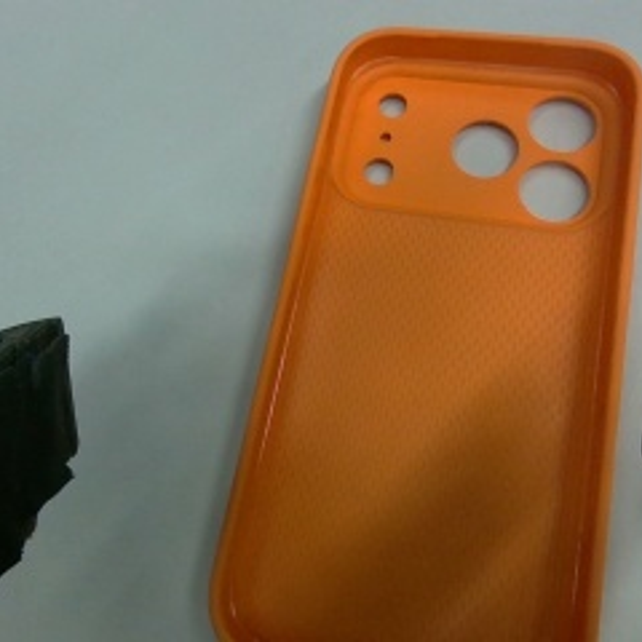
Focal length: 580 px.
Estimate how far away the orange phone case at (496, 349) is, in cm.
12.6
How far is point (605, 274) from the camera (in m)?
0.134
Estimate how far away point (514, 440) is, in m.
0.127
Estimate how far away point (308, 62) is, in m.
0.168
